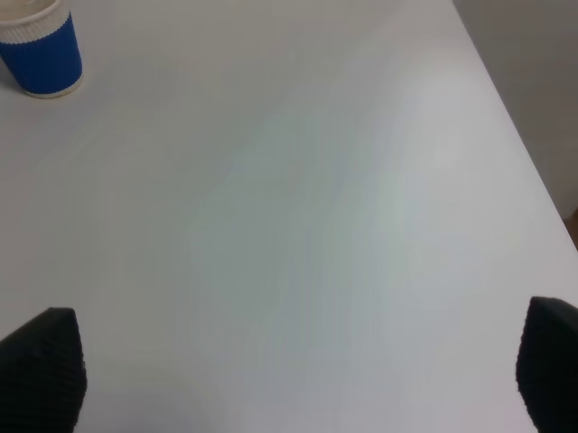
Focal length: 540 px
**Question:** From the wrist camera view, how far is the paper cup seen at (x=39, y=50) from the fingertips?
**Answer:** About 43.9 cm.

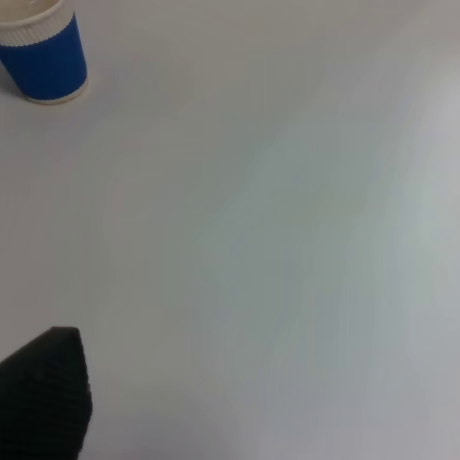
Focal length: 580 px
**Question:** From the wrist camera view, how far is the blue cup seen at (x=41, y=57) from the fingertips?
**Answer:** About 44.2 cm.

